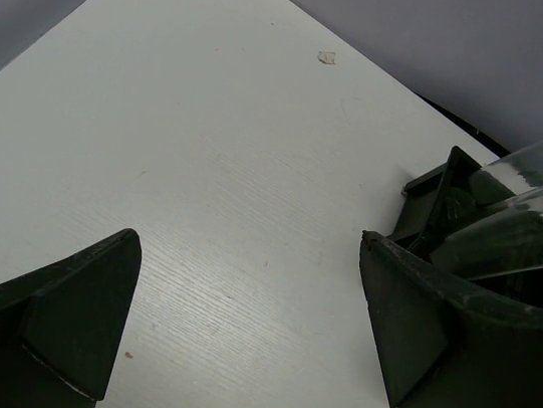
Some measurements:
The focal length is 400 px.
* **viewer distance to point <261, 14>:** 53 centimetres
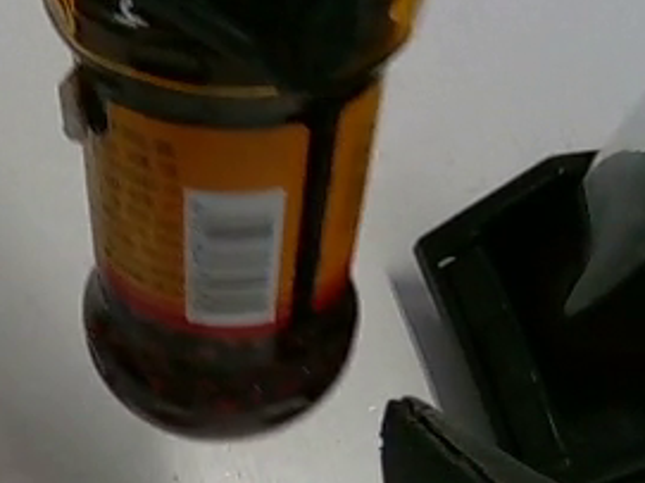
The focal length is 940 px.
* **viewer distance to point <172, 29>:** 13 centimetres
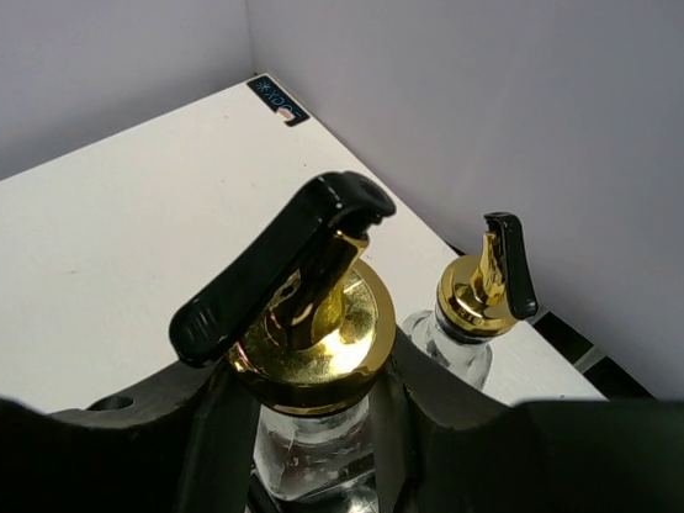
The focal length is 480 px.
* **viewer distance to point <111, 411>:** 7 centimetres
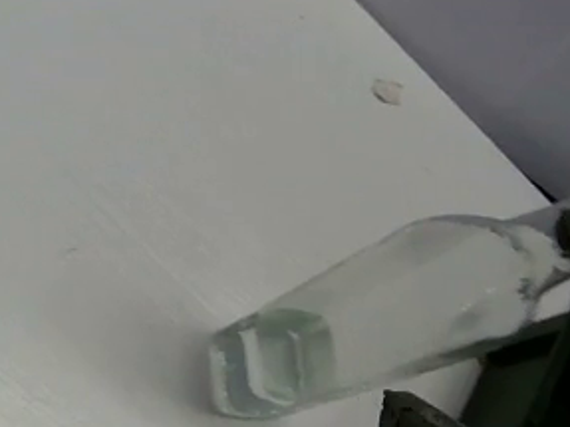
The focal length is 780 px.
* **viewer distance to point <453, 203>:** 64 centimetres
